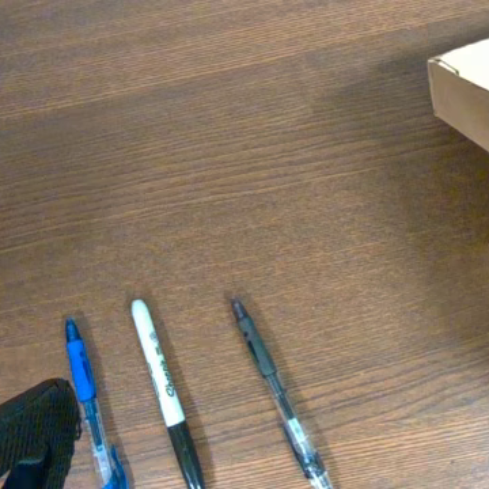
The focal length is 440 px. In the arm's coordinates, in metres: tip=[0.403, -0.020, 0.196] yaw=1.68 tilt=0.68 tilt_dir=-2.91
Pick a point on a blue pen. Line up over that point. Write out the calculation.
Blue pen: at (109, 466)
Going straight down, the gripper lands at: (324, 361)
Error right in the picture ~ -0.139 m
Error up in the picture ~ -0.069 m
Picture right, in the arm's axes = (cos(yaw), sin(yaw)) = (cos(1.68), sin(1.68)) = (-0.109, 0.994)
Picture up, in the arm's axes = (-sin(yaw), cos(yaw)) = (-0.994, -0.109)
Move = error right * picture right + error up * picture up = -0.139 * (-0.109, 0.994) + (-0.069) * (-0.994, -0.109) = (0.084, -0.131) m
New position = tip + move = (0.403, -0.020) + (0.084, -0.131) = (0.487, -0.151) m
Distance to move = sqrt(0.084**2 + (-0.131)**2) = 0.156 m
Lined up already (within 0.02 m)? 0.156 >= 0.02, so no
